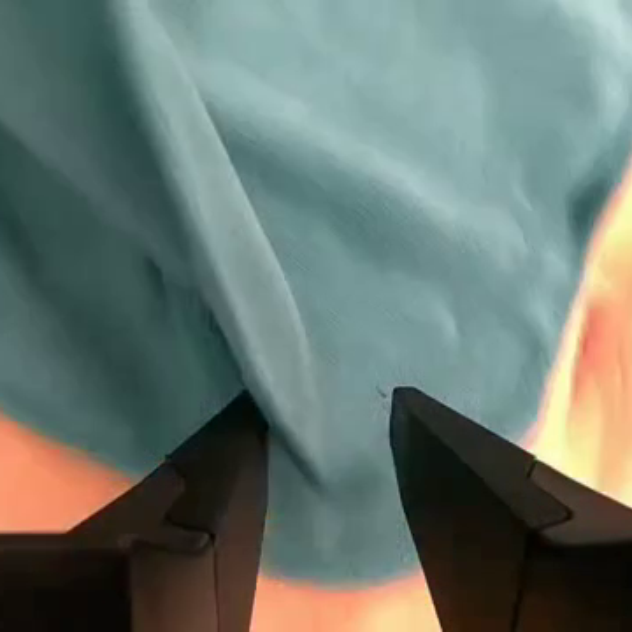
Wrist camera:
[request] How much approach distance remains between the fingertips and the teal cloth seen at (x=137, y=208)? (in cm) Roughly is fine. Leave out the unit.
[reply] 2
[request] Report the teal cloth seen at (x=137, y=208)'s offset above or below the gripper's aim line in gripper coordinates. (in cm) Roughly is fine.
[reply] up by 4
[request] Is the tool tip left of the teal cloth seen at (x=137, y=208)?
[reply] No.
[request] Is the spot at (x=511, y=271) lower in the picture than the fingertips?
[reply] No.
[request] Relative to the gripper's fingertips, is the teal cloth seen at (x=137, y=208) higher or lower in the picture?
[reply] Higher.
